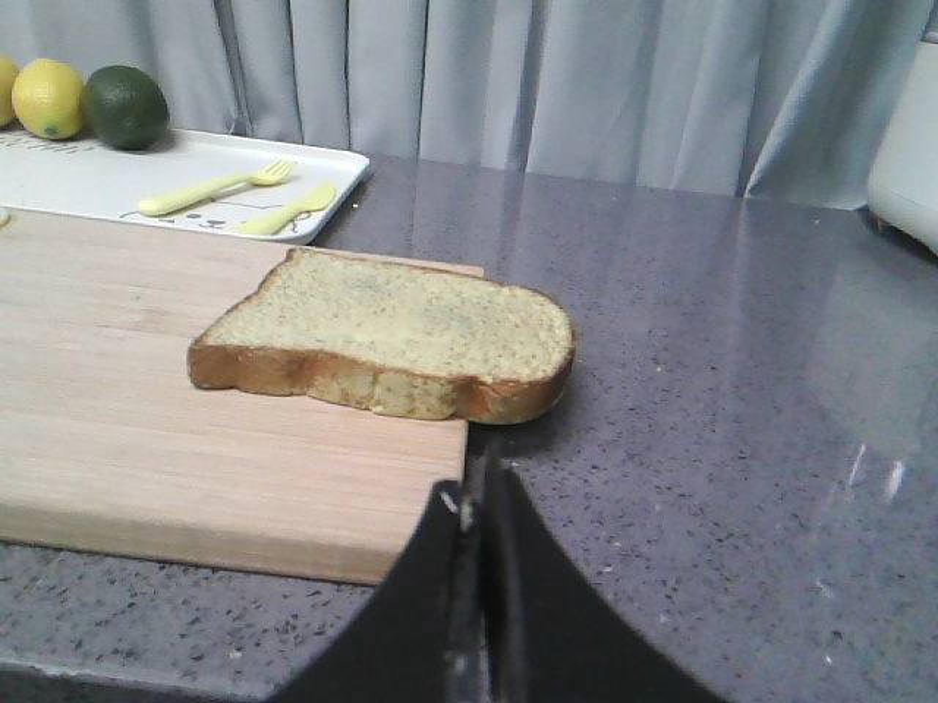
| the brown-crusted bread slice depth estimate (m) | 0.285 |
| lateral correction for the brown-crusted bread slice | left |
